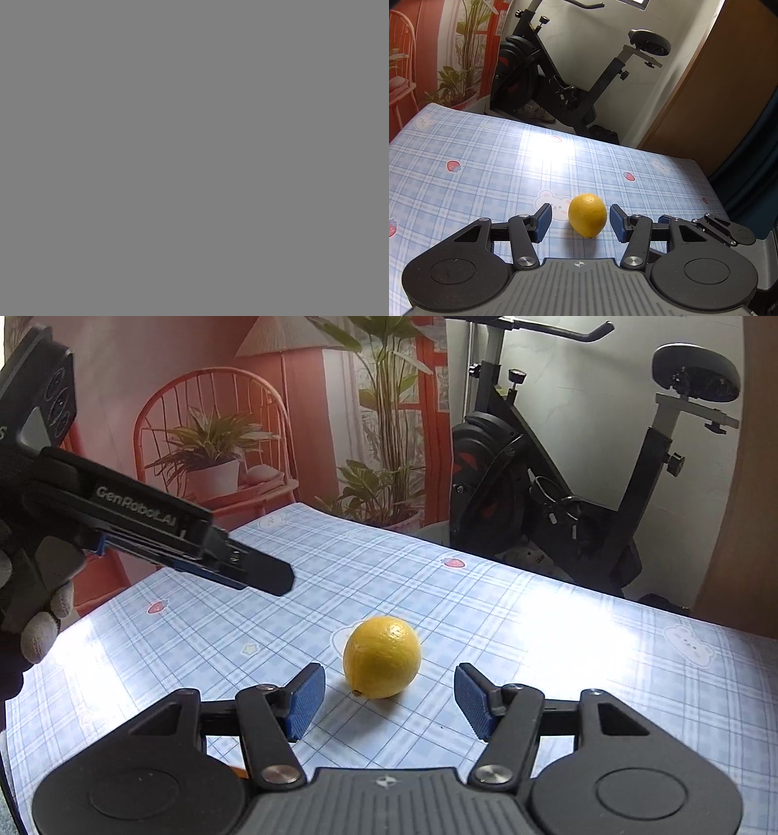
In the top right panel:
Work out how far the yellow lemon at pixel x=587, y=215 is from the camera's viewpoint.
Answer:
22 centimetres
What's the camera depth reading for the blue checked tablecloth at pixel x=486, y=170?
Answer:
26 centimetres
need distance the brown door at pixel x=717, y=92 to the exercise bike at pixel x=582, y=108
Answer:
66 centimetres
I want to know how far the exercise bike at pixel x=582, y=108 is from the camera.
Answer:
92 centimetres
